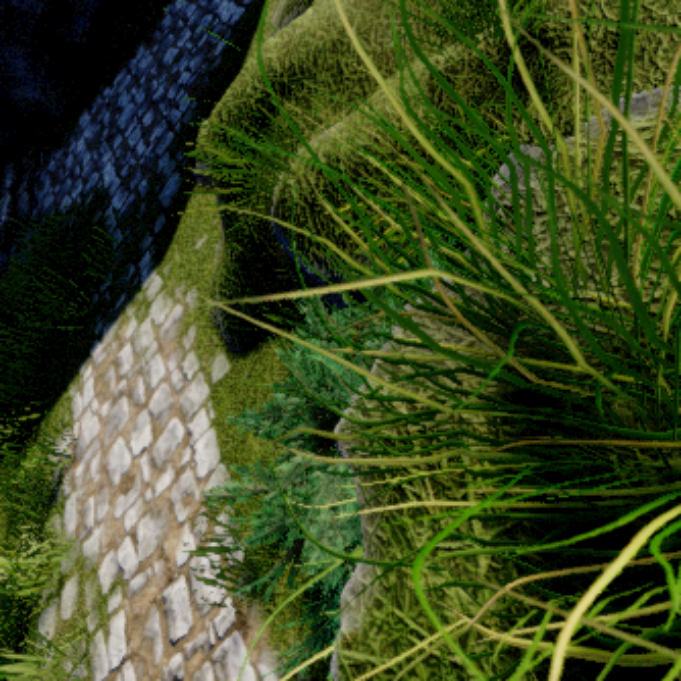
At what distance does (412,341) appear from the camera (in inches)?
56.9

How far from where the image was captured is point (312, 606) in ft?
9.85

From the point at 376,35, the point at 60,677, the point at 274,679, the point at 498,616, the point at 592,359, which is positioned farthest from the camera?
the point at 60,677

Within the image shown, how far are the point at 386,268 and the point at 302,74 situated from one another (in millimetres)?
3397

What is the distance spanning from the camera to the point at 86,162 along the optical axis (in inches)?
378

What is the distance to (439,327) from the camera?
1.53 m

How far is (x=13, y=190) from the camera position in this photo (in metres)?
10.9

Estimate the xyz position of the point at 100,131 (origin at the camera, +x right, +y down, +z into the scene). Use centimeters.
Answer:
(-380, -332, 969)

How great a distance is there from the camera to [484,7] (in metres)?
3.37

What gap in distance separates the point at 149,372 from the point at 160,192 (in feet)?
8.67

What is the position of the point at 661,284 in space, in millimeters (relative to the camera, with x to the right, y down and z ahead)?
(605, -115, 1328)

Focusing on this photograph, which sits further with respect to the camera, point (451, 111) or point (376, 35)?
point (376, 35)

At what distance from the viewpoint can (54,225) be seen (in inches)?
374

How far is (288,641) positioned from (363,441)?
2.47 meters

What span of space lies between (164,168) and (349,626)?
7158 millimetres

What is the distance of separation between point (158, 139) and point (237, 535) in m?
5.97

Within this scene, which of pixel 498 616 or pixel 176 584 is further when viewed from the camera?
pixel 176 584

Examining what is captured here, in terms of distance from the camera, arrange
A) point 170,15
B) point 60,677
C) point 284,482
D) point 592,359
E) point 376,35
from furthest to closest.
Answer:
point 170,15, point 60,677, point 376,35, point 284,482, point 592,359

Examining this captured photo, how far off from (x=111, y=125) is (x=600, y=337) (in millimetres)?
9720

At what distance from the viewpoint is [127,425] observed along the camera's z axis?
5.72 m

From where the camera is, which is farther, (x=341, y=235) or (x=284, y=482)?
(x=341, y=235)

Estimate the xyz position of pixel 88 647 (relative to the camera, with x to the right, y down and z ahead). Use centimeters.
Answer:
(-184, 220, 475)

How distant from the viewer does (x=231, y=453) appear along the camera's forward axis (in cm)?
453
